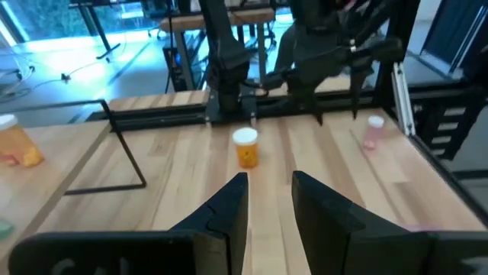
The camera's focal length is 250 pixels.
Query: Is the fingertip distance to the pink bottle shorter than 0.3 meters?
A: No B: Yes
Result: A
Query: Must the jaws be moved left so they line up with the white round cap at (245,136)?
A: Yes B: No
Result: A
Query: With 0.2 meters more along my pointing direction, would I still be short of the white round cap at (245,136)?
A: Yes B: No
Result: A
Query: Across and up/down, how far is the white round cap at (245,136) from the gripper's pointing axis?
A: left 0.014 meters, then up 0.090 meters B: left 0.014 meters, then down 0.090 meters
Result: B
